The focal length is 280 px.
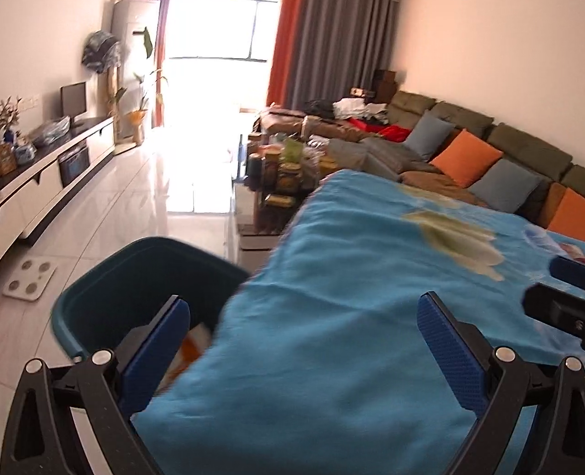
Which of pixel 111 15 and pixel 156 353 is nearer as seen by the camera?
pixel 156 353

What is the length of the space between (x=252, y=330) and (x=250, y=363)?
0.026 m

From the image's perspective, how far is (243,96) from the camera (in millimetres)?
3508

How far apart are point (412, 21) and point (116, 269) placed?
395.6 centimetres

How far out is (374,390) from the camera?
146mm

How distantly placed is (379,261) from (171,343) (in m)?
0.212

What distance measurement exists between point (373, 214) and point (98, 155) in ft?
8.219

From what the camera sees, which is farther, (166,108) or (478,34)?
(166,108)

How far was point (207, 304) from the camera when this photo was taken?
33.4 centimetres

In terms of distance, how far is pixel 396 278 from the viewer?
24.1cm

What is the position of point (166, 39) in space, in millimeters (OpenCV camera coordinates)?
(-1579, -2367, 2553)

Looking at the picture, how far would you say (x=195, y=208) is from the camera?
1.756 meters

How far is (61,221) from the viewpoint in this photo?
1.348m

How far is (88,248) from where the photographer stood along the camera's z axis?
122.2 centimetres

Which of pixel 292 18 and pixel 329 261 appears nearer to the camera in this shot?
pixel 329 261

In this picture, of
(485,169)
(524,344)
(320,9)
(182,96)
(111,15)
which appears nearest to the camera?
(524,344)

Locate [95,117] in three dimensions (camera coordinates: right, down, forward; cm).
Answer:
(-196.3, -112.8, 208.6)

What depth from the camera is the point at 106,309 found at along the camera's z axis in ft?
0.895

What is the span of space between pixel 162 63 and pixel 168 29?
1.495 feet

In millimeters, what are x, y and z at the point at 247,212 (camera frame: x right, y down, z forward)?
(-159, -86, 980)

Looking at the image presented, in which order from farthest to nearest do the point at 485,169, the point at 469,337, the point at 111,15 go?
1. the point at 111,15
2. the point at 485,169
3. the point at 469,337

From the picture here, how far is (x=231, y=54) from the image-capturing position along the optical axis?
3.127 m

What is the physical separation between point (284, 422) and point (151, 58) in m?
3.551
